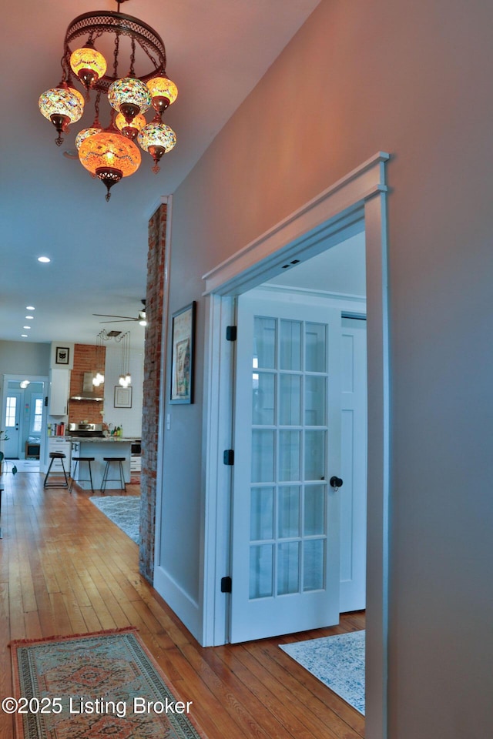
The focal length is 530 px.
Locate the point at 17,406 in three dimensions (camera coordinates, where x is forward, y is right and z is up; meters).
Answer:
(15.77, -6.80, -1.11)

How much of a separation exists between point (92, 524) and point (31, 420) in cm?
1055

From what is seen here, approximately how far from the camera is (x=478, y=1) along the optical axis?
1.39m

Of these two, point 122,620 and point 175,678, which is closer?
point 175,678

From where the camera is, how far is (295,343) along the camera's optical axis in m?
3.57

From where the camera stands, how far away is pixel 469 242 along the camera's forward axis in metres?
1.37

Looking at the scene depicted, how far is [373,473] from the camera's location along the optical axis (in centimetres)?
165

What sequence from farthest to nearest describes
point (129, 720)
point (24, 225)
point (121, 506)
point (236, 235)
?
1. point (121, 506)
2. point (24, 225)
3. point (236, 235)
4. point (129, 720)

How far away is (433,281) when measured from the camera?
1491 mm

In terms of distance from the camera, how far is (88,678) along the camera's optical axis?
2.63 metres

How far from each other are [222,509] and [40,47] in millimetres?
2646

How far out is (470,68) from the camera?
1.40 m

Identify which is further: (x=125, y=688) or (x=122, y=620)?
(x=122, y=620)

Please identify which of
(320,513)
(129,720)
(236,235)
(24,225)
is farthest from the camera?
(24,225)

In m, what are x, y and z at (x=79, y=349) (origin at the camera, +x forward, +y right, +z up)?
(12.36, -3.88, 0.46)

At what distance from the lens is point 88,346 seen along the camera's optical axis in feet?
40.9

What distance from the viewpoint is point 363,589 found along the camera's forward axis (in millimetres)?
3785

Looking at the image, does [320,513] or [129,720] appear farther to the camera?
[320,513]

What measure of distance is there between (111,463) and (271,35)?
8.47m

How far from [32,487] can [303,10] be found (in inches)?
365

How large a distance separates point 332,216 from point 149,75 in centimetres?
133

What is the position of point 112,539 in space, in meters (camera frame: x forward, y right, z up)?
(5.74, -1.45, -1.84)

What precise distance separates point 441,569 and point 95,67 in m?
2.15
